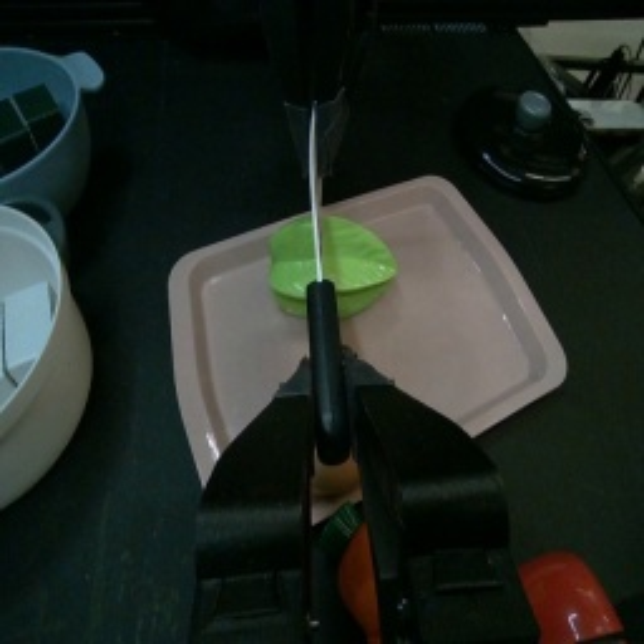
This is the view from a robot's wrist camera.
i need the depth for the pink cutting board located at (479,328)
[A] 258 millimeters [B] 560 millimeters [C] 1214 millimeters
[A] 258 millimeters
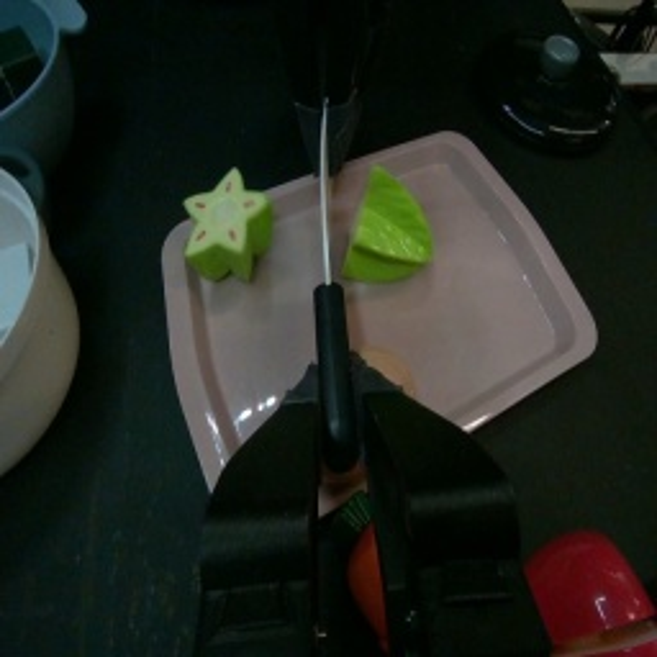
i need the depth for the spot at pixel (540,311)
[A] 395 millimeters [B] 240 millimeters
[B] 240 millimeters
